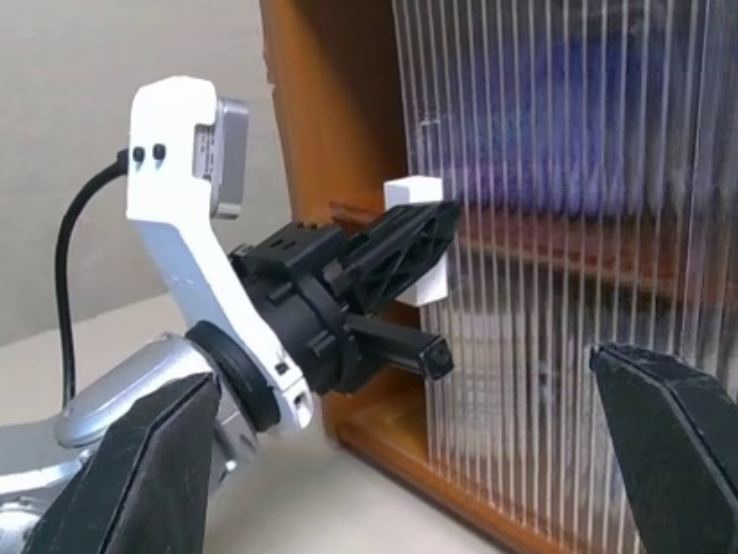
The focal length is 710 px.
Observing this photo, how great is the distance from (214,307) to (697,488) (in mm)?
184

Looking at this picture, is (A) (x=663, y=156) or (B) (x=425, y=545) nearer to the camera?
(A) (x=663, y=156)

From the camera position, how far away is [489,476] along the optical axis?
35.6 centimetres

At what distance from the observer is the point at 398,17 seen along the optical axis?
0.330m

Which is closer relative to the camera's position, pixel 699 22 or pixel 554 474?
pixel 699 22

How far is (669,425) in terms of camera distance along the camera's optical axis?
8.5 cm

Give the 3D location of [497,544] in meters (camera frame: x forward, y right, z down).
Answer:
(0.353, 0.065, 0.136)

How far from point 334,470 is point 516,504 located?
122mm

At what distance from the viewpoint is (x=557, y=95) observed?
27.1 cm

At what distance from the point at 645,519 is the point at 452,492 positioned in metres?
0.296

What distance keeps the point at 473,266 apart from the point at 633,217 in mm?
80

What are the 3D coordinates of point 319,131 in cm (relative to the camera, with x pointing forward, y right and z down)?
(37.8, -2.7, -7.6)

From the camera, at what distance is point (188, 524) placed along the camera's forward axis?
88 mm

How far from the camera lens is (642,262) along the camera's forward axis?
26.1cm

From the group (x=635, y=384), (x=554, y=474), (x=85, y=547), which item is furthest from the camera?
(x=554, y=474)

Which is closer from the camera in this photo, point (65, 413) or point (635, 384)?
point (635, 384)

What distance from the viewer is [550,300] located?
0.295 metres

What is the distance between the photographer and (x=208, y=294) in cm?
23.3

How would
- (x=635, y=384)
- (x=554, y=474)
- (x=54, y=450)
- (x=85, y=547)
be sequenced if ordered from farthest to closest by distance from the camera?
(x=554, y=474) > (x=54, y=450) > (x=635, y=384) > (x=85, y=547)

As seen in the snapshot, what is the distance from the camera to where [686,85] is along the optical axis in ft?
0.767

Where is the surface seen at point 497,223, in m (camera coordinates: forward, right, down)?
(0.305, 0.054, -0.022)

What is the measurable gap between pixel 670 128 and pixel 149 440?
0.213m

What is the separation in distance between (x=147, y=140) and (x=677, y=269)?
0.606 feet
